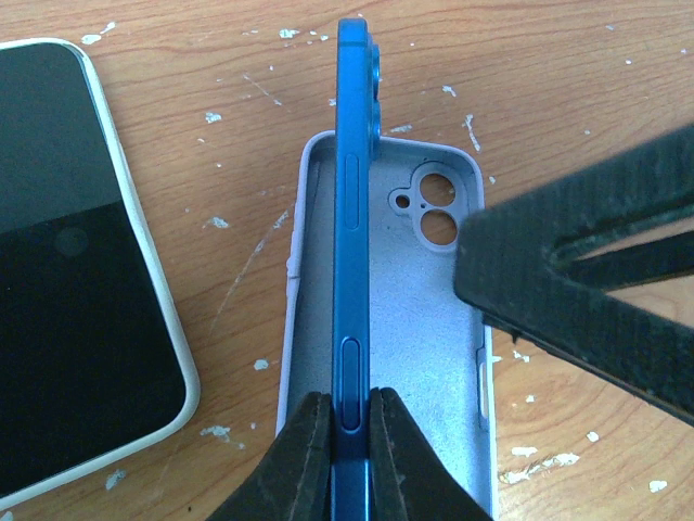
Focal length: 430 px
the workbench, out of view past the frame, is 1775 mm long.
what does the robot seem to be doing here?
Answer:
putting a phone into its case
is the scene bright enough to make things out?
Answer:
yes, it's evenly lit and bright enough to see everything clearly.
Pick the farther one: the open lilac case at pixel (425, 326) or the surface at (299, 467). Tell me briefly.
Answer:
Looks like the open lilac case at pixel (425, 326).
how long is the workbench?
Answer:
1775 mm
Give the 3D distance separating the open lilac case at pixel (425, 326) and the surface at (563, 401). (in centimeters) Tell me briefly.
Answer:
Just about 6.5 centimeters.
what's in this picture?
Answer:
a black gripper holds a blue phone edge-on above an empty lavender phone case on a scuffed wooden surface, with another dark-screened device on the left.
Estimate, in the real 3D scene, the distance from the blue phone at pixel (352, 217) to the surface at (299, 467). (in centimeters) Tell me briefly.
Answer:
Somewhere around 5.1 centimeters.
